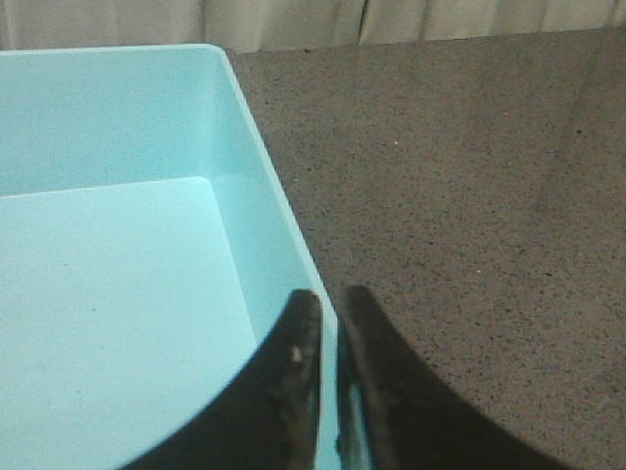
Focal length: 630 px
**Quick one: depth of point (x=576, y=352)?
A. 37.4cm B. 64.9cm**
A. 37.4cm

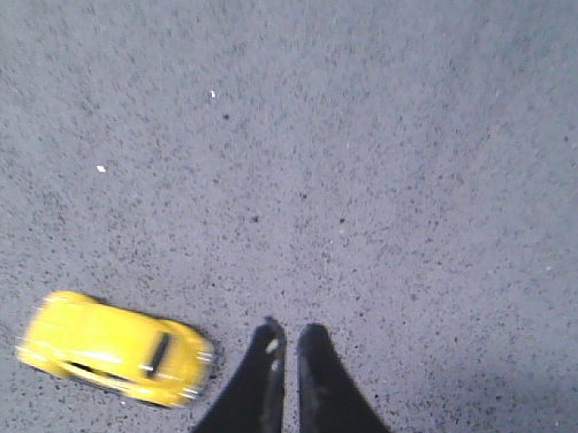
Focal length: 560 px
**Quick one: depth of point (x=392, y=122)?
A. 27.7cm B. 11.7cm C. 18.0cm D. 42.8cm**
D. 42.8cm

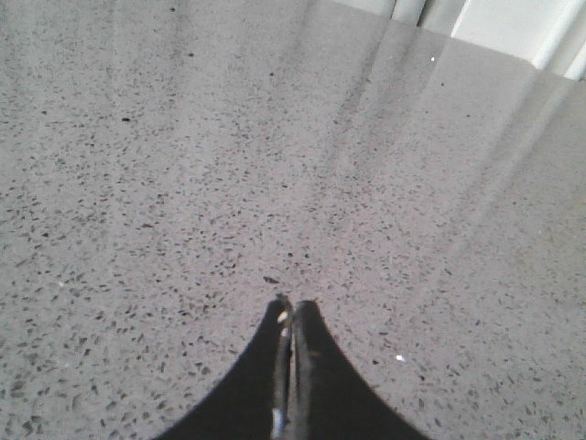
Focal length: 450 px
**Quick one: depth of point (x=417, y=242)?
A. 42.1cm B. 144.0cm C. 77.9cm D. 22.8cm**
D. 22.8cm

